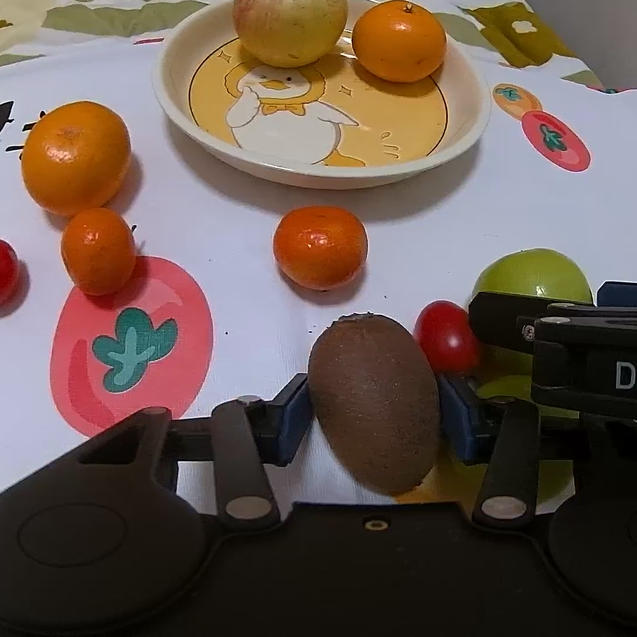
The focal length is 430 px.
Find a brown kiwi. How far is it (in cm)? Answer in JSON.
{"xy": [371, 378], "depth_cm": 13.5}
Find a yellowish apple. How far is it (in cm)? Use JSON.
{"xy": [290, 9], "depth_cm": 20.4}
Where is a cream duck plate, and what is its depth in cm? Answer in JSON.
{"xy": [323, 124], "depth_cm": 23.5}
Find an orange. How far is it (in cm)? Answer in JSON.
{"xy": [78, 150], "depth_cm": 15.3}
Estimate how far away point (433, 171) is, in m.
0.245
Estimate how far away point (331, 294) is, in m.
0.194
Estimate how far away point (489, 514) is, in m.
0.060
